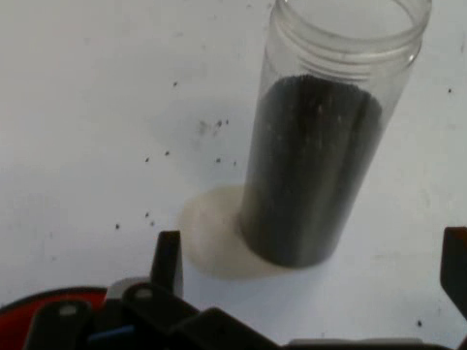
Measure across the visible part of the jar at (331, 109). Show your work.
Real size ~ 6.0 cm
Edge pixels: (259, 88), (387, 126)
Size in the image = sqrt((387 - 259)**2 + (126 - 88)**2) = 134 px
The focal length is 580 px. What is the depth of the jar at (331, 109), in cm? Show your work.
Distance = focal length * real size / size in the image = 580 * 6.0 / 134 = 26.0 cm
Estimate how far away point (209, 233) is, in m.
0.376
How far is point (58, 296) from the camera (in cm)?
28.4
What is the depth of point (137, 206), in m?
0.388
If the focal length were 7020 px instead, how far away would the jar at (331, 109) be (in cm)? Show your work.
Distance = focal length * real size / size in the image = 7020 * 6.0 / 134 = 314.3 cm
